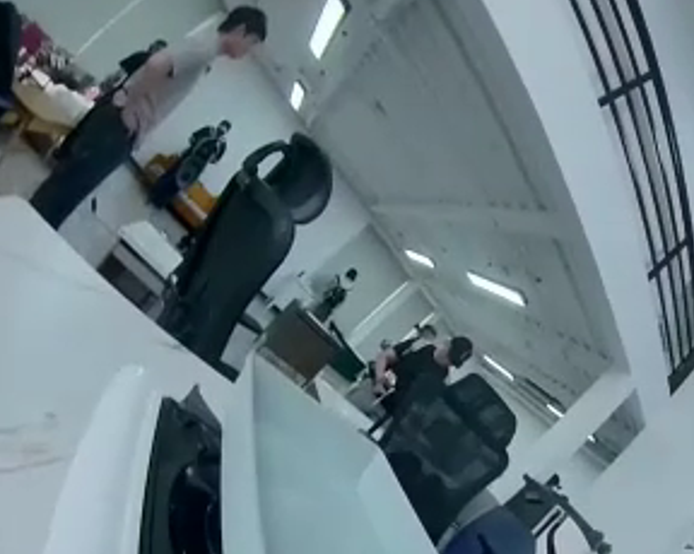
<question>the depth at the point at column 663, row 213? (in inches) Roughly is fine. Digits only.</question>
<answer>90</answer>
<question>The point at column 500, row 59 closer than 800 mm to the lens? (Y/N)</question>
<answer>N</answer>
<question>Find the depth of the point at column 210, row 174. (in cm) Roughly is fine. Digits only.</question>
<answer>573</answer>
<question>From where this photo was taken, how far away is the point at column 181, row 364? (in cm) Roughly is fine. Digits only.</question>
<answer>54</answer>
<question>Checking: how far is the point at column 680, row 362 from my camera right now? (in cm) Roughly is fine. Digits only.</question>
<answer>285</answer>
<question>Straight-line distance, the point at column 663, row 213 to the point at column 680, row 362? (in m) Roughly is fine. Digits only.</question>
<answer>1.98</answer>
